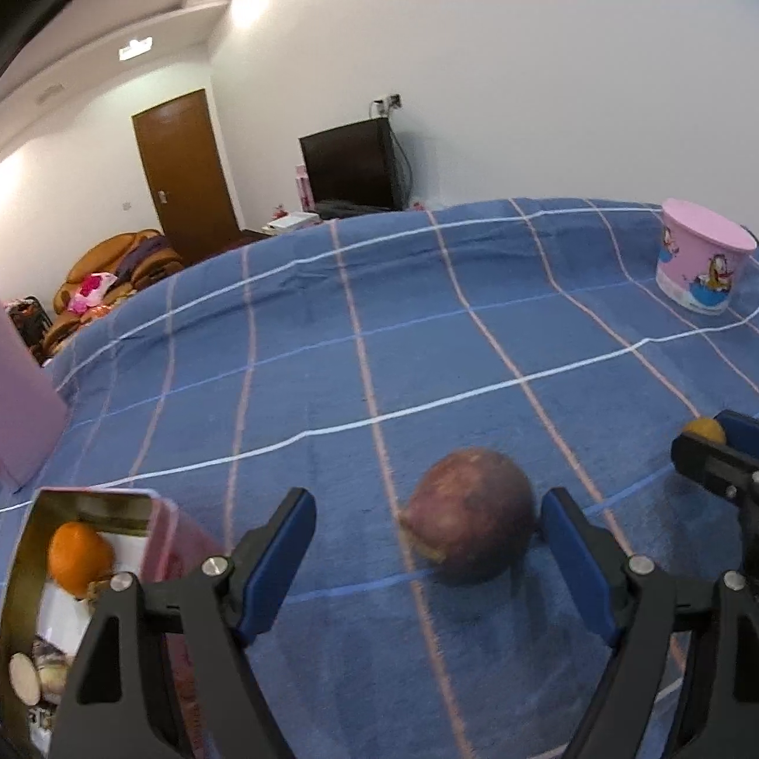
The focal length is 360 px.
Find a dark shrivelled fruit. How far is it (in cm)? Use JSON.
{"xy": [467, 517], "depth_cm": 10.9}
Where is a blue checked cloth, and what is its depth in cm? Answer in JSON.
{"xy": [331, 359], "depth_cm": 24.5}
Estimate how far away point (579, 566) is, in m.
0.079
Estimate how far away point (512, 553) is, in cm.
11.4
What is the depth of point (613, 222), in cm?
30.0
